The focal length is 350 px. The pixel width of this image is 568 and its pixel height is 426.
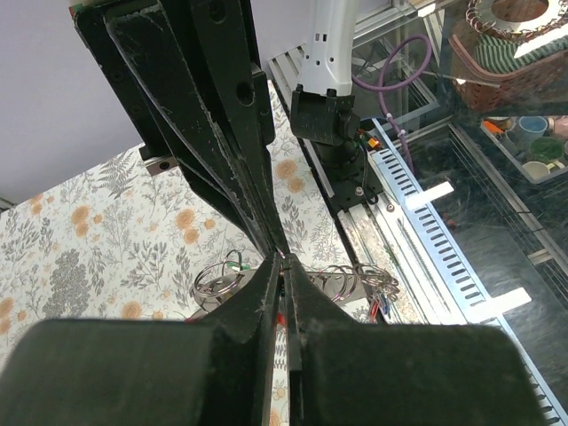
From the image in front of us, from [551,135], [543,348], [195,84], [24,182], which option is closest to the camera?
[195,84]

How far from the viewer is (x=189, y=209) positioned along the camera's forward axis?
63.0cm

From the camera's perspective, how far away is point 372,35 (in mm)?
699

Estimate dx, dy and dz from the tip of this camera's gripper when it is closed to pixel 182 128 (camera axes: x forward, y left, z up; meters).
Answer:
(-0.006, 0.039, 0.056)

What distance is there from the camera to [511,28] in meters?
0.581

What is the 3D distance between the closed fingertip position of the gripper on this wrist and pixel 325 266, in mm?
365

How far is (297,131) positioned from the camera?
48.4 centimetres

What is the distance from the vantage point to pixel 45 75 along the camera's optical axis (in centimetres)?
64.0

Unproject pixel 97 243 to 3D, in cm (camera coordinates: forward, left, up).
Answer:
(66.3, 36.6, -5.0)

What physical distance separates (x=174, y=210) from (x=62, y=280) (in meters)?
0.254

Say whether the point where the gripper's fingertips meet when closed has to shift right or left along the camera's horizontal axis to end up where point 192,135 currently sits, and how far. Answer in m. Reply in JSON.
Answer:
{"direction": "left", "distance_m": 0.036}

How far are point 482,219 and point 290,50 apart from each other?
526mm

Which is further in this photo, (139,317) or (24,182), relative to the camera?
(24,182)

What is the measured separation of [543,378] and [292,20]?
0.713 m

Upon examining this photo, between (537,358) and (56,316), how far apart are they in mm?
732

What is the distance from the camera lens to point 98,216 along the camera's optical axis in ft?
2.279

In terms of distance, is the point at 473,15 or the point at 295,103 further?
the point at 473,15

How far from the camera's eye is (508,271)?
0.427 metres

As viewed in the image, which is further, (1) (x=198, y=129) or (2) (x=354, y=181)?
(2) (x=354, y=181)

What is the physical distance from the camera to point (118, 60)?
0.461ft

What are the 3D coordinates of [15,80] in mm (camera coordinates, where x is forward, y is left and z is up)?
(632, 501, 254)

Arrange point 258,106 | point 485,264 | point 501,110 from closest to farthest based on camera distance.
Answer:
point 258,106
point 485,264
point 501,110

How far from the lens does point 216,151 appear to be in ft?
0.492

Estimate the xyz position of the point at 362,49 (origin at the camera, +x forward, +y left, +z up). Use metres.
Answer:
(0.690, -0.154, 0.339)

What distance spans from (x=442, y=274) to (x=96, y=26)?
1.468 ft

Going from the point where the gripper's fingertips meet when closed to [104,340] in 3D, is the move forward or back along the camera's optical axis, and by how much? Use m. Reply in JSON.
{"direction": "back", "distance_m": 0.115}

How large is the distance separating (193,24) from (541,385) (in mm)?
468
